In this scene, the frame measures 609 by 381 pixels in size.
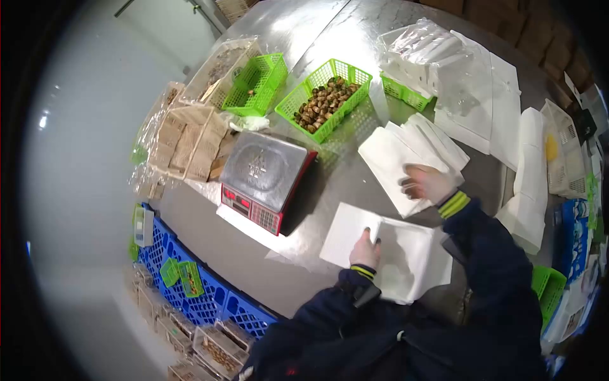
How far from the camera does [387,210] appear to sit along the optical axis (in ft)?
2.03

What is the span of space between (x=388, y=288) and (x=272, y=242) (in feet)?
1.41

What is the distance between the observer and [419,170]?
394mm

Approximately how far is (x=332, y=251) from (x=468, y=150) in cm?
62.5

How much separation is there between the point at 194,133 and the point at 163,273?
1520mm

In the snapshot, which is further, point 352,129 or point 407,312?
point 352,129

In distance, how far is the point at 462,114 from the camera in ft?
1.87

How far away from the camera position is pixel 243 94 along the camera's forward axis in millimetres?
850

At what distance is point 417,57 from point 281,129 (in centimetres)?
59.7

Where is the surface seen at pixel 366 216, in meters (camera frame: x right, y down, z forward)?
(0.140, 0.078, 0.566)

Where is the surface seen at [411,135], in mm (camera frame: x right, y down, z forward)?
(321, -191, 605)

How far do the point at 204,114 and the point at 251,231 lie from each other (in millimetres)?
569

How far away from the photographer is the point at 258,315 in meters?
1.26

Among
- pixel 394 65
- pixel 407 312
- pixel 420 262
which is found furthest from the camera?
pixel 394 65

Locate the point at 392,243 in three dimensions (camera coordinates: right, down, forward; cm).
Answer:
(21.6, 15.7, 53.0)

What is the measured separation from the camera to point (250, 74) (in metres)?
0.85

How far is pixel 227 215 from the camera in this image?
75.5cm

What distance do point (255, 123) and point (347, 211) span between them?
0.53 m

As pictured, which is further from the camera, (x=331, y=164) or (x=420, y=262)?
(x=331, y=164)

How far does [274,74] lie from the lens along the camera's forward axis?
0.77m

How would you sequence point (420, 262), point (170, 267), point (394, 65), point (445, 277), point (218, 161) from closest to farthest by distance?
point (420, 262), point (445, 277), point (394, 65), point (218, 161), point (170, 267)

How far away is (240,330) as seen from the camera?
1.12 m

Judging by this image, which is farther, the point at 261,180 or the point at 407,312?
the point at 261,180
